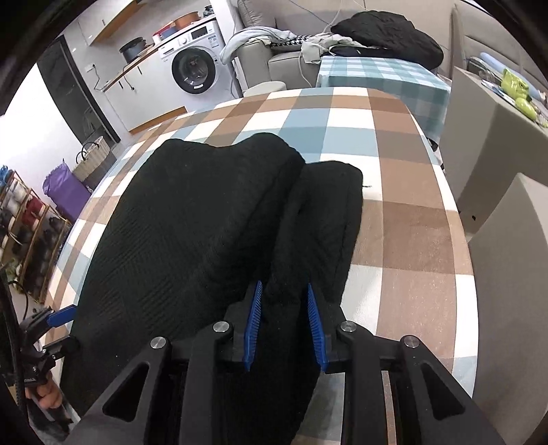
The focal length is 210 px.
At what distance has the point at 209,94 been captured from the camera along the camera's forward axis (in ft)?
5.424

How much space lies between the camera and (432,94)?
562 millimetres

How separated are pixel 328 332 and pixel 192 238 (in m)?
0.146

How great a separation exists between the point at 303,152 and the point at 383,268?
0.162 metres

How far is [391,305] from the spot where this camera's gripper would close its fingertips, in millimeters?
79

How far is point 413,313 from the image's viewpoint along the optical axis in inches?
4.82

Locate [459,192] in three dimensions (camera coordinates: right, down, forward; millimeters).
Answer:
(554, -135, 469)

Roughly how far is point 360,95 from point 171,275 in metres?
0.414

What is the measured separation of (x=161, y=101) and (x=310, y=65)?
5.657ft

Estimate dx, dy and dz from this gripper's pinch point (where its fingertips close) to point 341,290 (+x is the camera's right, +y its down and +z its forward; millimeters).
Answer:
(40, 1, 8)

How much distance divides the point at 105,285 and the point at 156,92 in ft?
8.243

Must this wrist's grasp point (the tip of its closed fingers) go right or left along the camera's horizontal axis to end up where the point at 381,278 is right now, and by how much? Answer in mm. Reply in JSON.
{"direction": "right", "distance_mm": 74}

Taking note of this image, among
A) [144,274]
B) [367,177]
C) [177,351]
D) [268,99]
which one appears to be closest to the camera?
[177,351]

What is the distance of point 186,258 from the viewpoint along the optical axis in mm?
168

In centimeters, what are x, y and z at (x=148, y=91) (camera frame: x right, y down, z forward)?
(-152.4, -164.3, 157.4)

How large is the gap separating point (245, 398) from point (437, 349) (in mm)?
135

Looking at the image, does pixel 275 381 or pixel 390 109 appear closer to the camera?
pixel 275 381

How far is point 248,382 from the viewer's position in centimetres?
10.2

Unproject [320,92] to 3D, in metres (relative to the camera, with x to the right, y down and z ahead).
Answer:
(0.075, -0.282, 0.338)

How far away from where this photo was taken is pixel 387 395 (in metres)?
0.097

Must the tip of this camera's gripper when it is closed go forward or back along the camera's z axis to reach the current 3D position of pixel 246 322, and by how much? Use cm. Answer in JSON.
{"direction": "back", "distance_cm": 4.7}

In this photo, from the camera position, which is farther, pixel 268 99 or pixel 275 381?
pixel 268 99

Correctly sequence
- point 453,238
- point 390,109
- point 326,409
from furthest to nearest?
point 390,109, point 453,238, point 326,409

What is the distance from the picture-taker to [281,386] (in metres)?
0.103

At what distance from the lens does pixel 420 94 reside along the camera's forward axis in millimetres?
592

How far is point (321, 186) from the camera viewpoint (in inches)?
6.73

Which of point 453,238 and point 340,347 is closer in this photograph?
point 340,347
